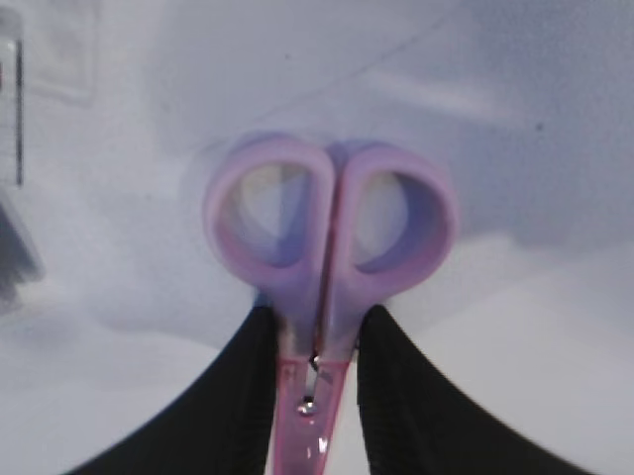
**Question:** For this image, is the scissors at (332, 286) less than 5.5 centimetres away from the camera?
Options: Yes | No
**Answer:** No

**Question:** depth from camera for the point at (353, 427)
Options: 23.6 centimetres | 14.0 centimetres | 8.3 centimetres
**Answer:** 14.0 centimetres

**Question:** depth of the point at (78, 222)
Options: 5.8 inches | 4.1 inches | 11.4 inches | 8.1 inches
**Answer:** 4.1 inches

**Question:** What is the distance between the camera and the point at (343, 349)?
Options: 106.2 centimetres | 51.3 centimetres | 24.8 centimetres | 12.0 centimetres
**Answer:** 12.0 centimetres

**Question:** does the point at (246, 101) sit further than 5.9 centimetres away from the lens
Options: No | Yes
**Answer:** Yes

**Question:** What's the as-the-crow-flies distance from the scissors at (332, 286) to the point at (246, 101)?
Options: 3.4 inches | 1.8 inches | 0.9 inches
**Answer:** 1.8 inches

